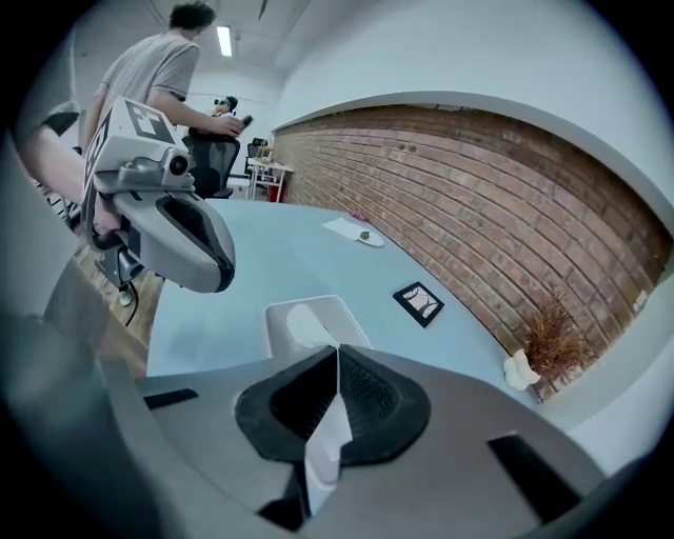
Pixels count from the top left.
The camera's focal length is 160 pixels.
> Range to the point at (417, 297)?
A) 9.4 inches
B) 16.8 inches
B
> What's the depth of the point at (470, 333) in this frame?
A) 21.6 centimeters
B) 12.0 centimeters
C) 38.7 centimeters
C
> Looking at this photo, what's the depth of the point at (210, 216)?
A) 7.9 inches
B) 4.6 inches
B
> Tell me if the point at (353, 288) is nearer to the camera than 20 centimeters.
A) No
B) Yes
A
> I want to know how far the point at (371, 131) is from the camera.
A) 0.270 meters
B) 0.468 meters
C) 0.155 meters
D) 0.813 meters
D
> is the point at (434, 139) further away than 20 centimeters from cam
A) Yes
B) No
A
